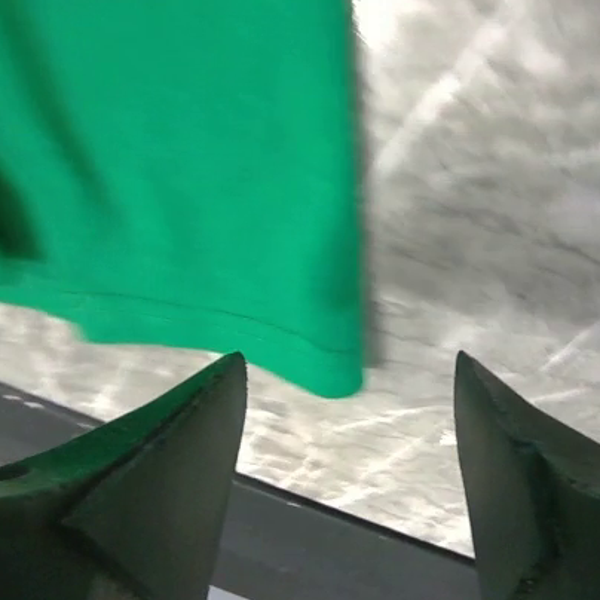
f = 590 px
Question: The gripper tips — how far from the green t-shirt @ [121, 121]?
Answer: 9.2cm.

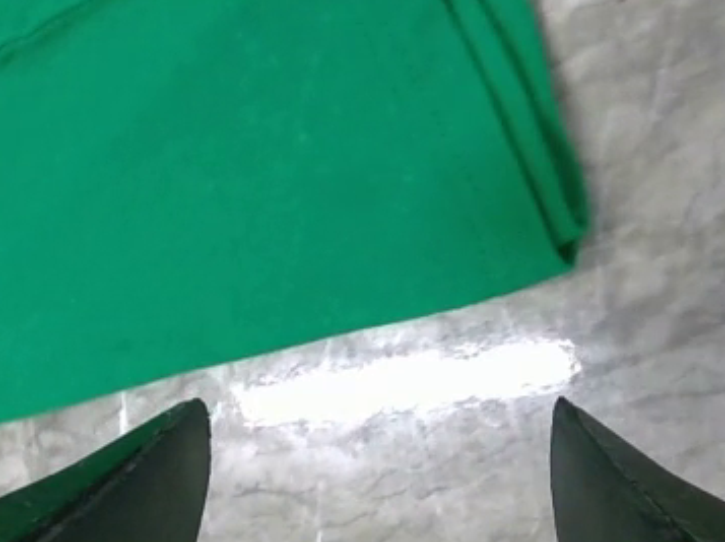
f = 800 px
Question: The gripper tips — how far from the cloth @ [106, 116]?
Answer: 14.1cm.

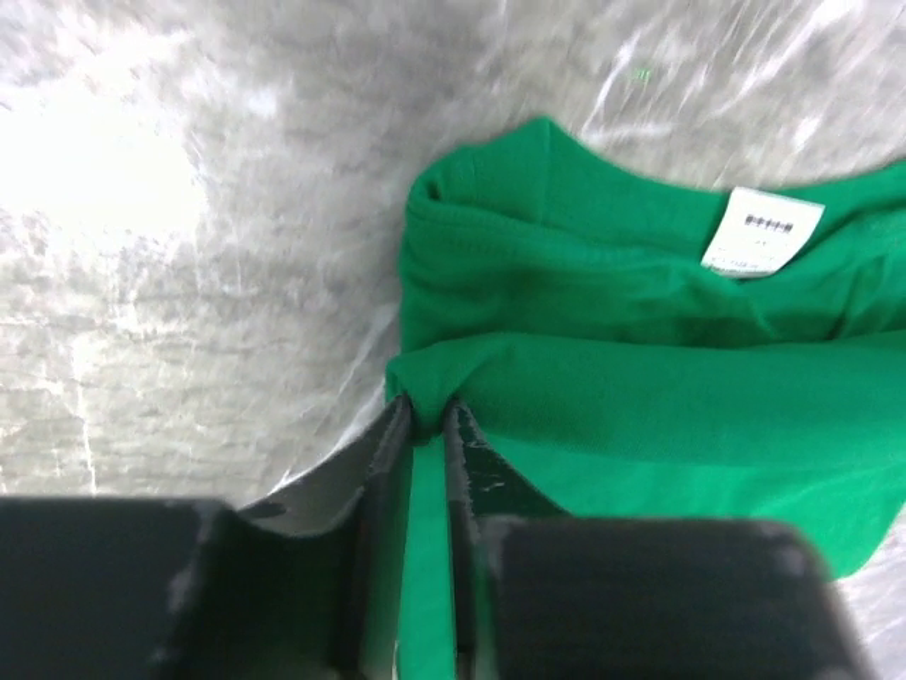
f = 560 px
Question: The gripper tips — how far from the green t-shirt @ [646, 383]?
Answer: 6.4cm.

